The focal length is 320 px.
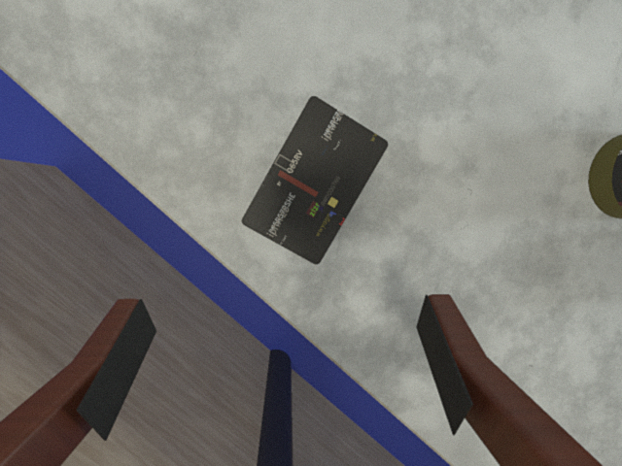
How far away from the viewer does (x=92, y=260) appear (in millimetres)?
620

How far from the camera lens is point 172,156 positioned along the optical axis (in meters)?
0.182

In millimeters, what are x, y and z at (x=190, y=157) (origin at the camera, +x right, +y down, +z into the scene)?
(-70, -43, 182)

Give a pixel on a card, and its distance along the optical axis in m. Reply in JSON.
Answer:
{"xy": [315, 181], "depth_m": 0.188}

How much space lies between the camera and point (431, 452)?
3.222 feet

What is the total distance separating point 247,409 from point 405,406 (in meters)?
0.502

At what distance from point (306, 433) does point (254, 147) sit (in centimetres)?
72.1

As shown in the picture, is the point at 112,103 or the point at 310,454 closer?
the point at 112,103

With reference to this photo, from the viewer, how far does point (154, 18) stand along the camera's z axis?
0.568ft

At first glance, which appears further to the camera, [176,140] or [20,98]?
[20,98]

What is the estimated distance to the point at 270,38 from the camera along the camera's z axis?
0.179 m

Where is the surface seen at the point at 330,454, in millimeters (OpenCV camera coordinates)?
(45, 498, 712)

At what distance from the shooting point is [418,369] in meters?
0.207

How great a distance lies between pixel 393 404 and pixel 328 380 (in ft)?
2.593

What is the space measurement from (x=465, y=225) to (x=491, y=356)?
9.0cm

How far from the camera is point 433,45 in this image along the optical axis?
0.185 metres

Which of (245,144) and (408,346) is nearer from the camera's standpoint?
(245,144)

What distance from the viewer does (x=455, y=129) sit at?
0.192m
